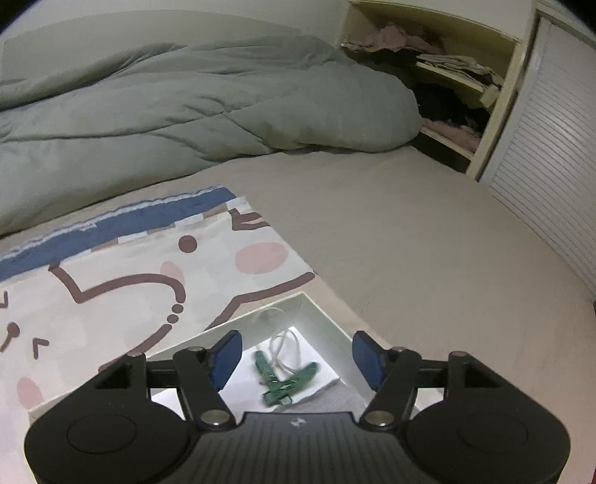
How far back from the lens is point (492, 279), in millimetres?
about 449 millimetres

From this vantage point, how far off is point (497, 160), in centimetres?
about 75.6 centimetres

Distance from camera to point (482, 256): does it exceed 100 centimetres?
no

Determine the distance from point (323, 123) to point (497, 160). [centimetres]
about 67.3 centimetres

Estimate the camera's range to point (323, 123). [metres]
about 0.634 metres

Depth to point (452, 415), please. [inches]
about 2.2 inches

